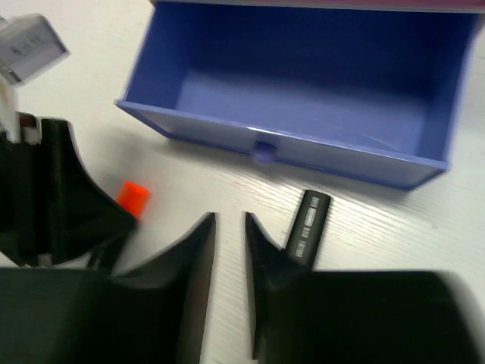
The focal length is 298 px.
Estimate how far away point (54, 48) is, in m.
0.18
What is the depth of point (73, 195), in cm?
20.5
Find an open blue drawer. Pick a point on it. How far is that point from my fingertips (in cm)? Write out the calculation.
Where the fingertips would meet: at (229, 219), depth ≈ 14.9 cm
Open blue drawer: at (220, 136), depth ≈ 23.2 cm
Ahead = object depth - fingertip depth = 23.2 - 14.9 = 8.3 cm
Right of the fingertips ≈ -1.1 cm
Down from the fingertips ≈ -5.5 cm
Total distance = √(ahead² + right² + down²) = √(8.3² + (-1.1)² + (-5.5)²) = 10.0 cm
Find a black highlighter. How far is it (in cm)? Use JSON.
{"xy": [307, 228], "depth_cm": 22.9}
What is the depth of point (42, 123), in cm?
18.3
